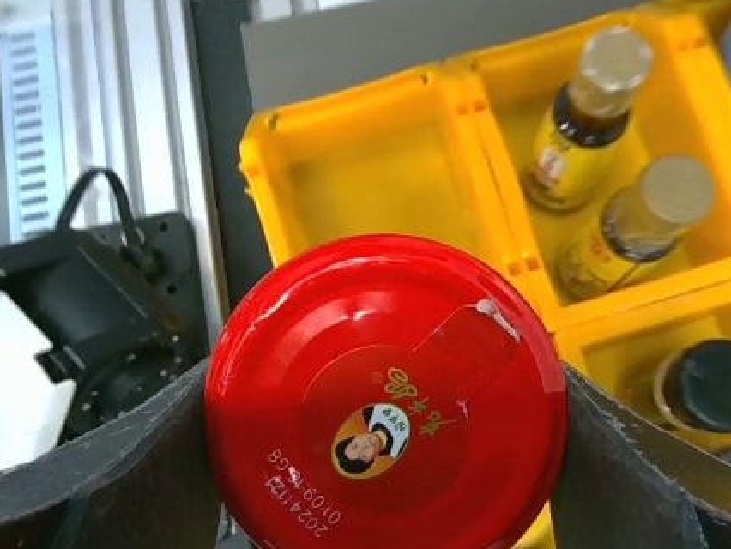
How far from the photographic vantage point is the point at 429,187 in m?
0.42

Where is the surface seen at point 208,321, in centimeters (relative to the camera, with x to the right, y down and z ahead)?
(-9.7, 3.0, 42.4)

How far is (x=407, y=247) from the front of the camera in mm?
115

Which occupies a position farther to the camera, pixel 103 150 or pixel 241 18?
pixel 241 18

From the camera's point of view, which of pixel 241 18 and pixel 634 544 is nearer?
pixel 634 544

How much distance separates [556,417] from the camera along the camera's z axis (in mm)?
115

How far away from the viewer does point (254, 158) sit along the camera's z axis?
35.3cm

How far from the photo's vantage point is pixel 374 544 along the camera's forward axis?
0.377ft

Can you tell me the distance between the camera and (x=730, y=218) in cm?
32.9

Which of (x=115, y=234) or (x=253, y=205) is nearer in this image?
(x=115, y=234)

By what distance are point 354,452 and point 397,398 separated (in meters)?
0.01

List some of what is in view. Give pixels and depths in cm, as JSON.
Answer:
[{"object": "yellow bins", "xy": [289, 144], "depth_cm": 40.7}, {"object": "red-lidded jar", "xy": [386, 409], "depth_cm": 11.4}]

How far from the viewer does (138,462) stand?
0.09 meters

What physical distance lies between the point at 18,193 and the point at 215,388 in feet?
1.29

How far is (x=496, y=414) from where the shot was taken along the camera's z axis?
0.372 ft

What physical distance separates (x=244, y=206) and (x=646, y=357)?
0.27 m

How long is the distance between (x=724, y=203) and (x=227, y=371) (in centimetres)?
30.2

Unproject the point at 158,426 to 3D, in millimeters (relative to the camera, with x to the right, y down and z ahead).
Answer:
(-31, 23, 104)
